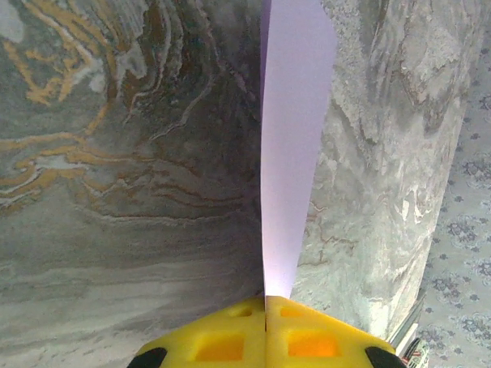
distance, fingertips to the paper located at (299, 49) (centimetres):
10.5
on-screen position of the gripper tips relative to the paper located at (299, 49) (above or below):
below
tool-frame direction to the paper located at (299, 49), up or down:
up
